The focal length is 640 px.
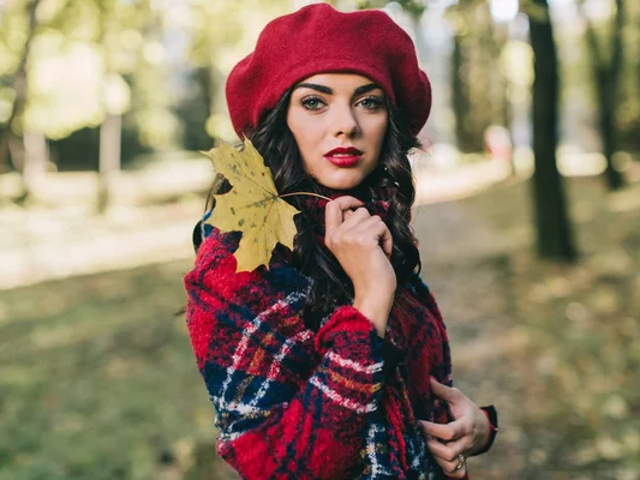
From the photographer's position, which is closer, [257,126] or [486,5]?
[257,126]

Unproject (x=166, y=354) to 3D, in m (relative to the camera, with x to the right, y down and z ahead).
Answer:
(-1.66, 1.24, 6.95)

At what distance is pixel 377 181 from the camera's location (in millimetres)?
1672

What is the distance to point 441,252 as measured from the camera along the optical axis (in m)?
11.3

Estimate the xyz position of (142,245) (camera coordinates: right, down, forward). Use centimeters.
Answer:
(-380, 12, 1376)

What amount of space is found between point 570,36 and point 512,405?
23.2 meters

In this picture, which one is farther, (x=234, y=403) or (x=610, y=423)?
(x=610, y=423)

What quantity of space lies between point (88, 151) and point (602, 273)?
94.0 feet

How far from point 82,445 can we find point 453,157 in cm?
2343

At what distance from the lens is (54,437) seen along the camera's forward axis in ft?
16.3

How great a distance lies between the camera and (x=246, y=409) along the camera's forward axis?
136 centimetres

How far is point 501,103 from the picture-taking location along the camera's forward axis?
89.4ft

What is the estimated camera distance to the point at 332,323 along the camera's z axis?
1374 millimetres

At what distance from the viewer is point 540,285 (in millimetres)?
8219

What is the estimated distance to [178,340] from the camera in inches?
292

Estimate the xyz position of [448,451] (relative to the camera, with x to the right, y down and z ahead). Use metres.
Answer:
(0.32, 0.52, 1.58)

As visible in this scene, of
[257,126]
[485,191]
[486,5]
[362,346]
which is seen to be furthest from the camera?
[485,191]

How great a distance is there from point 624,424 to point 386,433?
415cm

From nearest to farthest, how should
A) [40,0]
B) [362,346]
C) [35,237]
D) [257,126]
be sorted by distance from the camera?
[362,346]
[257,126]
[40,0]
[35,237]

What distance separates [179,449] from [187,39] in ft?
41.0

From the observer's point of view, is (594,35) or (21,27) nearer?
(21,27)

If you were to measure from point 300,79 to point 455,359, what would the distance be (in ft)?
17.6

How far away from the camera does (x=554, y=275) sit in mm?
8451
